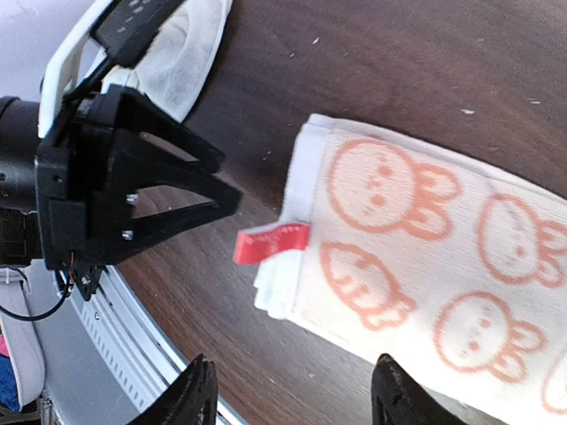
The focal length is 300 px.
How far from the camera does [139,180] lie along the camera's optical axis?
0.114 m

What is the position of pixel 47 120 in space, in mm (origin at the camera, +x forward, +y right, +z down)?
(90, -97, -36)

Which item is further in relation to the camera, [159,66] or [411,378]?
[159,66]

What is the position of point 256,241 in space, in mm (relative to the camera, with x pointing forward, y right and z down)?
(137, -14, 14)

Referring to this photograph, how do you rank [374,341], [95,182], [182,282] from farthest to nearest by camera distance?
[182,282], [374,341], [95,182]

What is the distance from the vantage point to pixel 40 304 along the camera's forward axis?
1.382ft

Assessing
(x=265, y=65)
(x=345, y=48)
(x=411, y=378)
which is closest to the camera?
(x=411, y=378)

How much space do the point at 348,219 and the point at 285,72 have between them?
124 millimetres

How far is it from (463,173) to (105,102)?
193 millimetres

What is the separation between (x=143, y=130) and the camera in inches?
6.36

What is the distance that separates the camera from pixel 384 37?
17.9 cm

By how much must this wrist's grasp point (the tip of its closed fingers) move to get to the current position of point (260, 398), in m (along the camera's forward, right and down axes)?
(0.113, -0.024, 0.095)

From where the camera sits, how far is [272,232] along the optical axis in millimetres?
145

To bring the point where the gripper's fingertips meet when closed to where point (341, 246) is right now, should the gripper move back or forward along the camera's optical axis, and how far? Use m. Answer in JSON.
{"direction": "forward", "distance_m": 0.077}

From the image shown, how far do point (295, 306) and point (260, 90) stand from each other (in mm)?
162

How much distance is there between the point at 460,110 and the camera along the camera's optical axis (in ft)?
0.513

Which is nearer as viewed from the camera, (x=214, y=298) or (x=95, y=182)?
(x=95, y=182)

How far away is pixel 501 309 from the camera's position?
0.439ft

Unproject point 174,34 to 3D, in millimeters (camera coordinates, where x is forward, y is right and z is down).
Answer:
(255, -115, -178)

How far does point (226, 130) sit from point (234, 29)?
103 mm

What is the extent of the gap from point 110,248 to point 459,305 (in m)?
0.185

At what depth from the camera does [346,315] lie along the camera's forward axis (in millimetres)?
172

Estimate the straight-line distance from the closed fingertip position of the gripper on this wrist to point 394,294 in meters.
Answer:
0.090

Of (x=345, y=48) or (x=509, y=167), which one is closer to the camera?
(x=509, y=167)

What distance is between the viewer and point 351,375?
176 millimetres

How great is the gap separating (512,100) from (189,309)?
29.0 cm

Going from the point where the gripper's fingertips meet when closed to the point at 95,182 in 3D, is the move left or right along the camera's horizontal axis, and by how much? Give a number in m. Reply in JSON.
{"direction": "left", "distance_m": 0.081}
